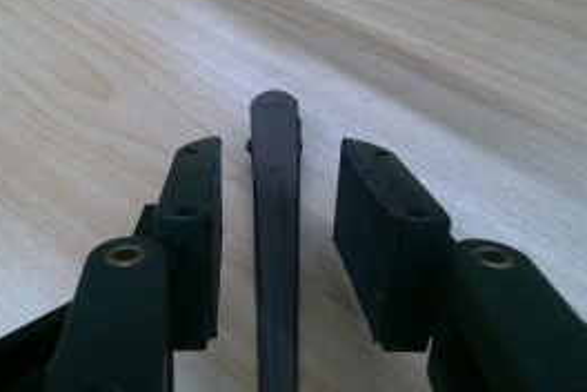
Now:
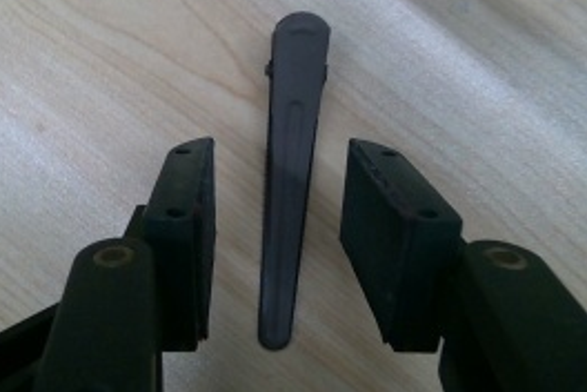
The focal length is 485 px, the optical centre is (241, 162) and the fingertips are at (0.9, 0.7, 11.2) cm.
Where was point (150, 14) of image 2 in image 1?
[144, 117]
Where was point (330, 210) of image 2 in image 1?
[322, 274]
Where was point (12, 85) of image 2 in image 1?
[18, 186]
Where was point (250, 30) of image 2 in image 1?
[232, 121]
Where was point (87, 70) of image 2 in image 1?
[87, 166]
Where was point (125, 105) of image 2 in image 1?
[120, 194]
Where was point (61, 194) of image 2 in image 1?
[56, 284]
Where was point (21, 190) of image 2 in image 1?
[17, 283]
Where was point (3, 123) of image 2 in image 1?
[7, 221]
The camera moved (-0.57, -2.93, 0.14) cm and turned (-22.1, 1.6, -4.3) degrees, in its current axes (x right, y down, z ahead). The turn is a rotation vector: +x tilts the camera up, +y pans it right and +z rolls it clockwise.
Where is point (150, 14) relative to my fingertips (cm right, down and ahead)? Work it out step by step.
Match in image 1: (144, 117)
Lens distortion: small
Without the rotation = (144, 117) rotated by (22.1, -1.6, 4.3) degrees = (128, -99)
Shift in y = -99 - 14 = -113 px
Pixels from centre = -99 - 162 = -261 px
Depth = (focal length · move down - pixels from centre · move ahead) / shift = (485 · (-2.93) - (-261) · 0.14) / (-113) = (-1421.05 - (-36.54)) / (-113) = -1384.51 / (-113) = 12.3 cm
Right of the camera = (x - centre x) · depth / focal length = (150 - 241) · 12.3 / 485 = -2.3 cm
Down from the camera = (y - centre y) · depth / focal length = (14 - 162) · 12.3 / 485 = -3.8 cm
Offset = (right, down, depth) - fingertips = (-2.3, -3.8, 12.3) - (0.9, 0.7, 11.2) = (-3.2, -4.5, 1.1) cm
Between the fingers? no
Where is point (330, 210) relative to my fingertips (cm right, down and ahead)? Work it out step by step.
Match in image 1: (322, 274)
Lens distortion: small
Without the rotation = (322, 274) rotated by (22.1, -1.6, 4.3) degrees = (305, 90)
Shift in y = 90 - 210 = -120 px
Pixels from centre = 90 - 162 = -72 px
Depth = (focal length · move down - pixels from centre · move ahead) / shift = (485 · (-2.93) - (-72) · 0.14) / (-120) = (-1421.05 - (-10.08)) / (-120) = -1410.97 / (-120) = 11.8 cm
Right of the camera = (x - centre x) · depth / focal length = (330 - 241) · 11.8 / 485 = 2.2 cm
Down from the camera = (y - centre y) · depth / focal length = (210 - 162) · 11.8 / 485 = 1.2 cm
Offset = (right, down, depth) - fingertips = (2.2, 1.2, 11.8) - (0.9, 0.7, 11.2) = (1.3, 0.5, 0.6) cm
Between the fingers? yes
